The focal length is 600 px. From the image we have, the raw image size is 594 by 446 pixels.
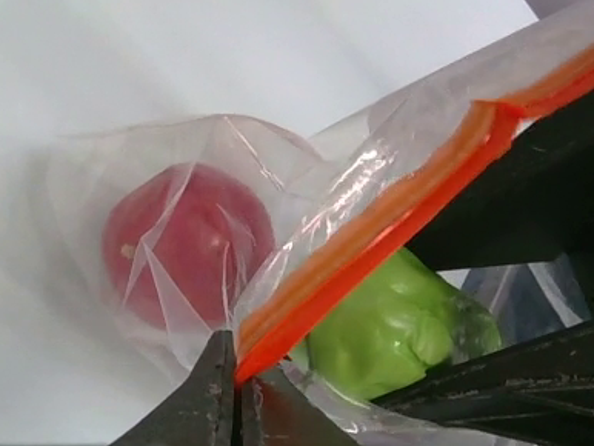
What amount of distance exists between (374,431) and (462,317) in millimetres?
41

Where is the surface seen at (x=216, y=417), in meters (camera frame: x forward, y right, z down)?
(0.089, -0.012, 0.029)

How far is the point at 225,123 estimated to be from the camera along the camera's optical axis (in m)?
0.356

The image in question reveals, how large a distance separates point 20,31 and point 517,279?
376 millimetres

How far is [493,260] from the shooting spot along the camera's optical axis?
0.644 ft

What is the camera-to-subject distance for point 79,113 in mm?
313

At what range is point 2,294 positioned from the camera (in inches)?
10.40

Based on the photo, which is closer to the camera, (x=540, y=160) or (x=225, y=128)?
(x=540, y=160)

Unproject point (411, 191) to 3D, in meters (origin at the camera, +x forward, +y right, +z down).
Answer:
(0.120, 0.022, -0.006)

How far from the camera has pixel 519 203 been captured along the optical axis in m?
0.183

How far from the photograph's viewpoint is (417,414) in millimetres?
152

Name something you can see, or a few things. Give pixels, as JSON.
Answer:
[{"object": "zip-top bag", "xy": [211, 156]}]

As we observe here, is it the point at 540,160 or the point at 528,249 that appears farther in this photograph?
the point at 528,249

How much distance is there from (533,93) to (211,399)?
8.5 cm

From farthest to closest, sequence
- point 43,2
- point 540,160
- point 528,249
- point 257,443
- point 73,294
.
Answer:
1. point 43,2
2. point 73,294
3. point 528,249
4. point 540,160
5. point 257,443

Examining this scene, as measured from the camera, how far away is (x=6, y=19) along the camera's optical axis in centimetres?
30.5

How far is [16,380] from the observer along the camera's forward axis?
10.07 inches

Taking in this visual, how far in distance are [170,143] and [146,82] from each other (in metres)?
0.040
